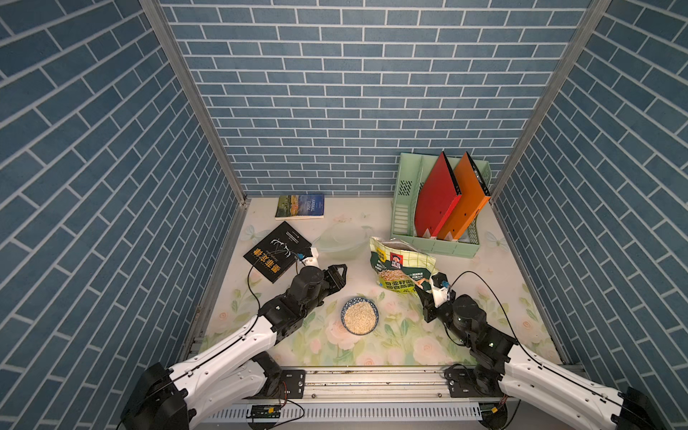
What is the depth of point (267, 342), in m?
0.534
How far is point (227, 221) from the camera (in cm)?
116.2
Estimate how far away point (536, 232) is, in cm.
97.8
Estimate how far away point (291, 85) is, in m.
0.878
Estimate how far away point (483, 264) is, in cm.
102.7
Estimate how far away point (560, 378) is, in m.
0.512
